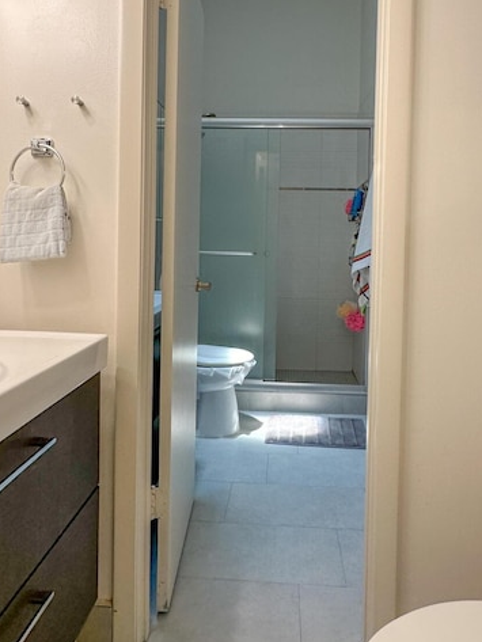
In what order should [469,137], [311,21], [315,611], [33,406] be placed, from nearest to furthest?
[33,406], [469,137], [315,611], [311,21]

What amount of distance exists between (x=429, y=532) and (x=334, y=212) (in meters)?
2.62

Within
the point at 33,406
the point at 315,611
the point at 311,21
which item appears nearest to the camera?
the point at 33,406

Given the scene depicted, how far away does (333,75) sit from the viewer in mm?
3332

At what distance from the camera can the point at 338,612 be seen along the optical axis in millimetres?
1678

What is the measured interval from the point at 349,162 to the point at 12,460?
319 cm

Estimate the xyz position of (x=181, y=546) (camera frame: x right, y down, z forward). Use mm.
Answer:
(-200, 753, 1895)

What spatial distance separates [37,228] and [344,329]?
2.77m

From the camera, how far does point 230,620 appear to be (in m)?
1.64

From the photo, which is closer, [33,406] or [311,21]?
[33,406]

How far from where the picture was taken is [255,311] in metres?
3.53

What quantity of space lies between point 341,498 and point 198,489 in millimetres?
623

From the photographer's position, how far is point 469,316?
4.26ft

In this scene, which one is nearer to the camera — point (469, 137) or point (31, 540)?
point (31, 540)

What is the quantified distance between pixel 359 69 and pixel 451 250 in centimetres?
255

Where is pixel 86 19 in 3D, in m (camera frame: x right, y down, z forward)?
(-0.41, -0.79, 1.25)

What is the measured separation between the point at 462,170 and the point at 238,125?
2368 millimetres

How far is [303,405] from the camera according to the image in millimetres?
3351

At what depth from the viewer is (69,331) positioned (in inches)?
55.0

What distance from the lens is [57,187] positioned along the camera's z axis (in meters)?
1.28

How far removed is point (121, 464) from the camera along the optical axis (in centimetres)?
144

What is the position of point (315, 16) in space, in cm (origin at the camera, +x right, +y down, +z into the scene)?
(52, -211, 326)
